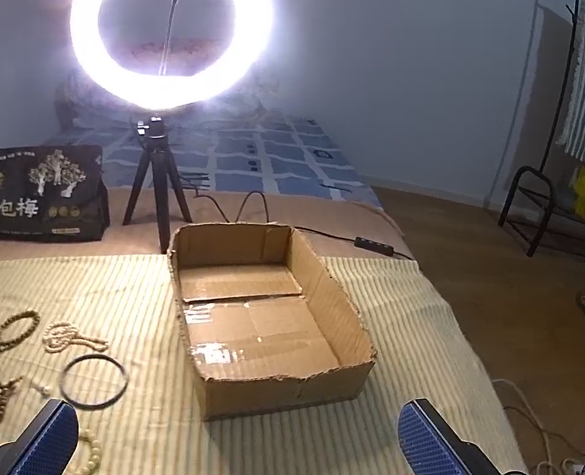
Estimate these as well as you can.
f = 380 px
the spot at pixel (178, 253) further than 80 centimetres from cam

No

So which is further, the spot at pixel (444, 278) or the spot at pixel (131, 210)?

The spot at pixel (444, 278)

Any idea how far the spot at pixel (454, 371) is from the spot at pixel (178, 253)?

39.0 centimetres

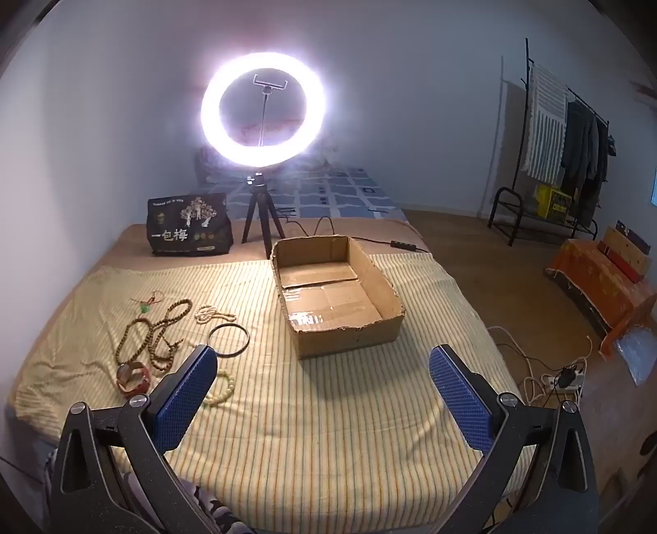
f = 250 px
the spot at pixel (510, 170) further than 78 centimetres from cam

Yes

So which is further, the spot at pixel (490, 100) or the spot at pixel (506, 195)?

The spot at pixel (506, 195)

Any idea how far the spot at pixel (282, 261) is from the spot at pixel (490, 100)?

217.1 centimetres

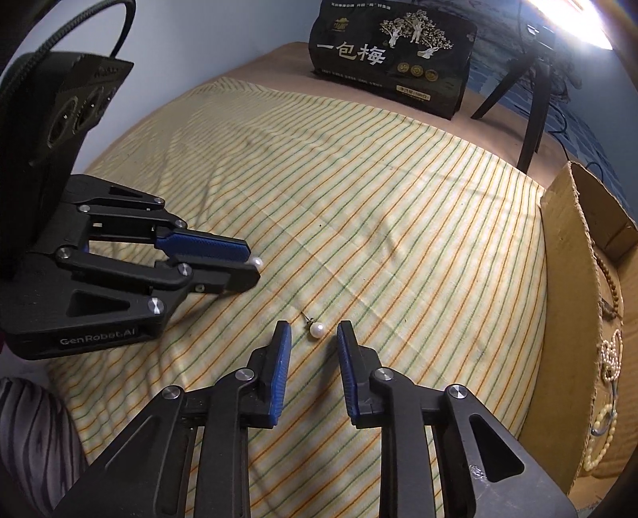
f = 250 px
the spot at pixel (405, 251) further than 7 centimetres from cam

Yes

So which is further, the spot at pixel (294, 224) or the spot at pixel (385, 320)?

The spot at pixel (294, 224)

Any idea how far the spot at pixel (385, 320) is from the spot at pixel (264, 169)?

15.5 centimetres

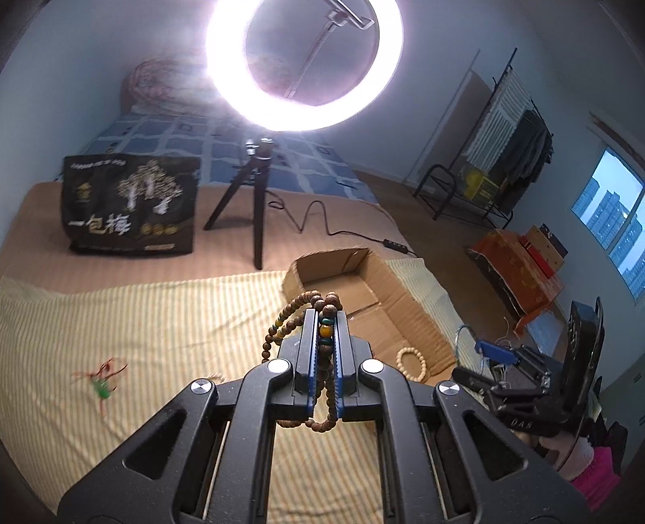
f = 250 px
the spot at pixel (445, 228) further than 80 centimetres from cam

Yes

So which is further, the spot at pixel (524, 297) or the spot at pixel (332, 90)?

The spot at pixel (524, 297)

Any idea how far the spot at pixel (332, 90) is from the spot at pixel (445, 228)?

180.7 centimetres

